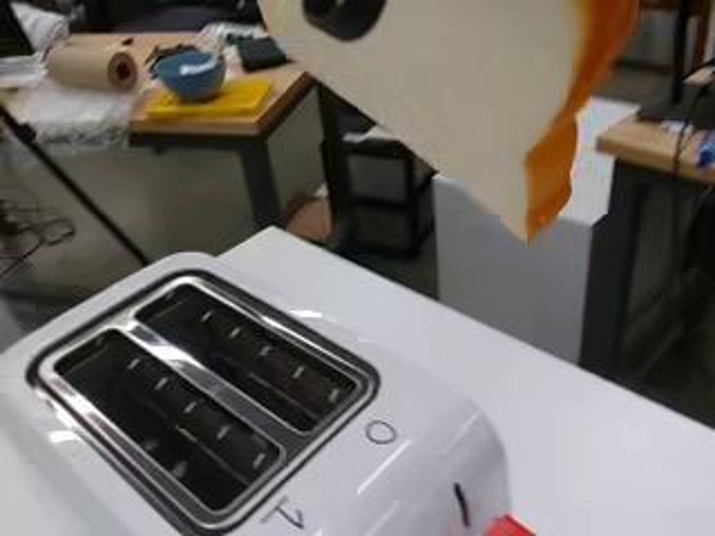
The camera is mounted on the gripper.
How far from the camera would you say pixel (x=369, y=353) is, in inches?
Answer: 12.7 inches, roughly.
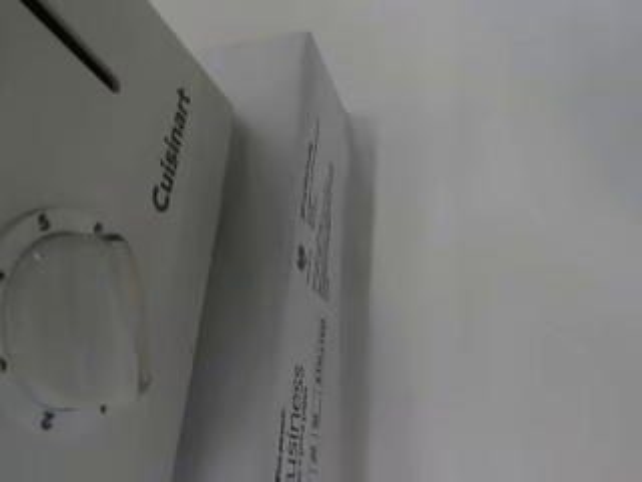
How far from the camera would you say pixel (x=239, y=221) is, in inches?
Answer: 8.1 inches, roughly.
